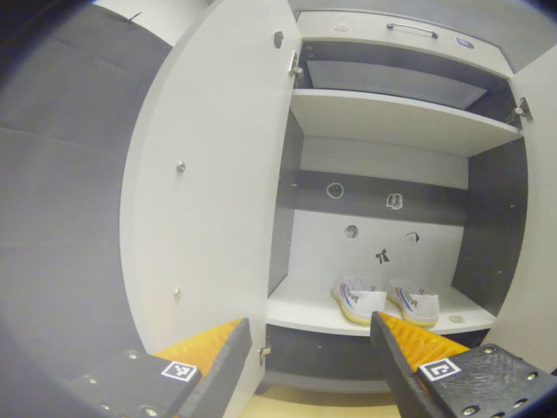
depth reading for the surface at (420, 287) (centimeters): 43.3
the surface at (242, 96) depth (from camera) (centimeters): 21.0
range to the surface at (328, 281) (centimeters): 59.3
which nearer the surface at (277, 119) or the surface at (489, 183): surface at (277, 119)
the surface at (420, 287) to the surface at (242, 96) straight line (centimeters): 55.6
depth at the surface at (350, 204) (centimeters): 61.3
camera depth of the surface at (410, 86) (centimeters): 46.7
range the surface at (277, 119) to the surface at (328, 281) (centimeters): 49.0
